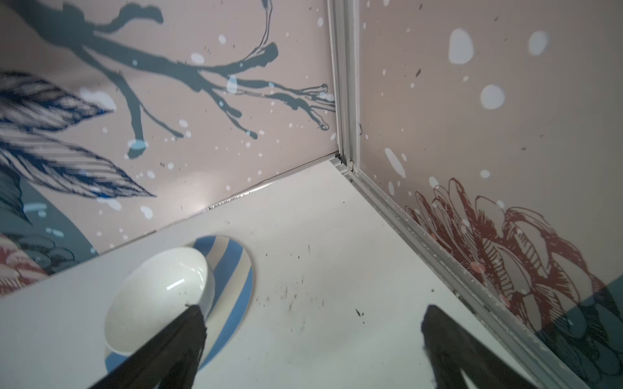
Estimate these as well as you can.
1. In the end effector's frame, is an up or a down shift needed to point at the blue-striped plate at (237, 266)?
Down
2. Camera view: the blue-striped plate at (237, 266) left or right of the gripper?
Left
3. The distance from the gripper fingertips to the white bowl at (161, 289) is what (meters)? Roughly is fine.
0.30 m
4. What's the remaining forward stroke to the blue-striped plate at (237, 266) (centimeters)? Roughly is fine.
20 cm
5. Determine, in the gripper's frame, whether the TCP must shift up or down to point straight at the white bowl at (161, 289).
Down
